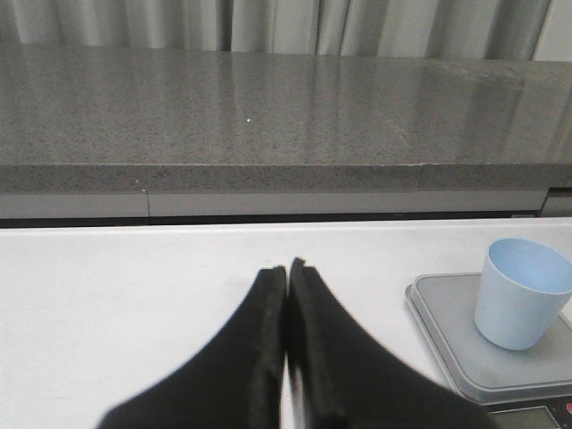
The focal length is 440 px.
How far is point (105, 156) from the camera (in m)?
0.571
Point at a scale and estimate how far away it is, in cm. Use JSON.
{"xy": [523, 386], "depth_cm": 37.5}
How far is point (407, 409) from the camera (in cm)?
6.0
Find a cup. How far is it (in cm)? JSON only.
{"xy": [525, 290], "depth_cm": 36.3}
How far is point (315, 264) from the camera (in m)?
0.557
